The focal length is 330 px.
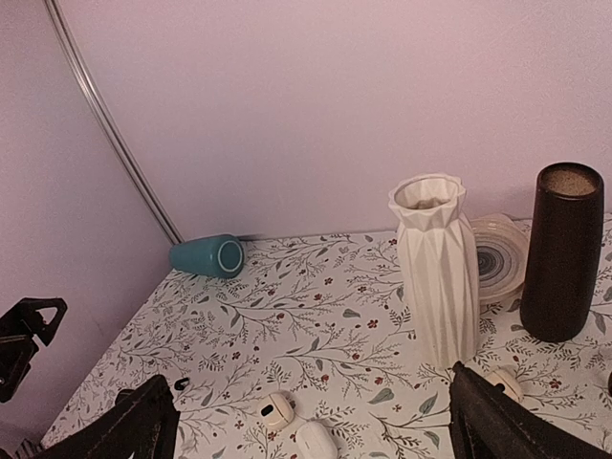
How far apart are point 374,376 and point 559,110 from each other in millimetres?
485

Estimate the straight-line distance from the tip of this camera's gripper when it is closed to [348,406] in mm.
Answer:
334

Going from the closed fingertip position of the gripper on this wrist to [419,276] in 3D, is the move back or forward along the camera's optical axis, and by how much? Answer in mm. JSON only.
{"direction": "forward", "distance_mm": 190}

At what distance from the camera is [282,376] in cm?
45.0

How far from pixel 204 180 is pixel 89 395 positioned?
579 millimetres

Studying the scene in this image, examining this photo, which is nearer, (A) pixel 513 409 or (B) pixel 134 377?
(A) pixel 513 409

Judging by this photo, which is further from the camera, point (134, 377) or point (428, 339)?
point (134, 377)

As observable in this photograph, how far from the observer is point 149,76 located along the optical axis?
2.070 ft

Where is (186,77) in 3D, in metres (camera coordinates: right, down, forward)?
(-0.252, -0.313, 0.602)

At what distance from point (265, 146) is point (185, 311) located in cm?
39.9

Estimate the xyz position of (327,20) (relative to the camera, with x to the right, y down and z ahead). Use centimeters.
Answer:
(3.2, -32.7, 44.4)

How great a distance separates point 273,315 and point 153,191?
1.819 feet

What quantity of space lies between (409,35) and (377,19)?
55mm

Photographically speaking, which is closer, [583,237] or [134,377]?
[583,237]

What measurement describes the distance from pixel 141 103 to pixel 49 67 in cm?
30.7

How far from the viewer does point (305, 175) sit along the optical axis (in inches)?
25.58

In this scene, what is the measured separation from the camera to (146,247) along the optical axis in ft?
2.861

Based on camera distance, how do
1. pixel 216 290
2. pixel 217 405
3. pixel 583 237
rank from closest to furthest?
pixel 583 237 → pixel 217 405 → pixel 216 290

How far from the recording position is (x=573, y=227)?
0.763 feet

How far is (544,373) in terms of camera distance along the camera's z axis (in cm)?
29.1

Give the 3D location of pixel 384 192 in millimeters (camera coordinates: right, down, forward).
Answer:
(147, -66, 603)

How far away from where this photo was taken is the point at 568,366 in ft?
0.916

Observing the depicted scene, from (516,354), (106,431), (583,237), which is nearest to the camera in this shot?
(106,431)

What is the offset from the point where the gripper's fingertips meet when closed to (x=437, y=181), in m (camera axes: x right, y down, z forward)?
(0.121, -0.096, 0.194)

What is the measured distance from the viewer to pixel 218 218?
2.726 feet

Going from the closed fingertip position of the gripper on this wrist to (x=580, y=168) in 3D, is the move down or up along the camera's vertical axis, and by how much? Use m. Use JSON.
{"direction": "up", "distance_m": 0.111}

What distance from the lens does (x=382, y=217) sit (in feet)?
2.096
